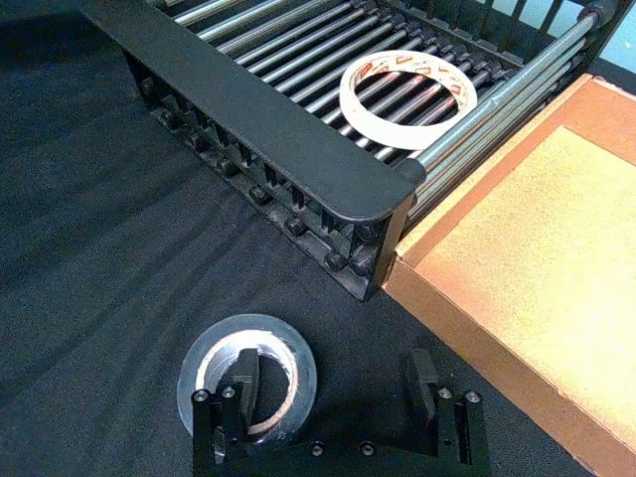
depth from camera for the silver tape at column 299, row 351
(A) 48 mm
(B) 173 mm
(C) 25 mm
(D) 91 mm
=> (B) 173 mm
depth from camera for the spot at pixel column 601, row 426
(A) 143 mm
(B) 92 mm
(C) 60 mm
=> (A) 143 mm
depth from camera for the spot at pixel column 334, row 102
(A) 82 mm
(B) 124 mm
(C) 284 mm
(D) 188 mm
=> (C) 284 mm
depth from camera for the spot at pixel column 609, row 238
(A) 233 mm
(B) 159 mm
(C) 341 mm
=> (A) 233 mm
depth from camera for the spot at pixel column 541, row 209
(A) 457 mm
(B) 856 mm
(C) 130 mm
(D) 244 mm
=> (D) 244 mm
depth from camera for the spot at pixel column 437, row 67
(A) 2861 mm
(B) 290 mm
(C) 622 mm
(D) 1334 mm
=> (B) 290 mm
